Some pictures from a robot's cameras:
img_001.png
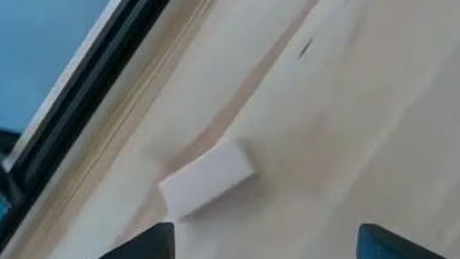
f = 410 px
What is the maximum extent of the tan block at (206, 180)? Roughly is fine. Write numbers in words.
Six centimetres
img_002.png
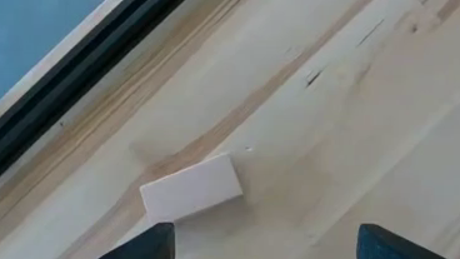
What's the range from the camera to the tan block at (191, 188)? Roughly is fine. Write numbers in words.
Twenty-five centimetres
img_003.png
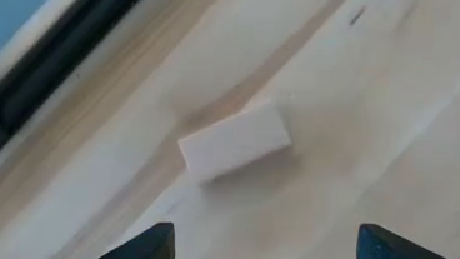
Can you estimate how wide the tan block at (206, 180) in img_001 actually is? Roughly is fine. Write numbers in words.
Three centimetres
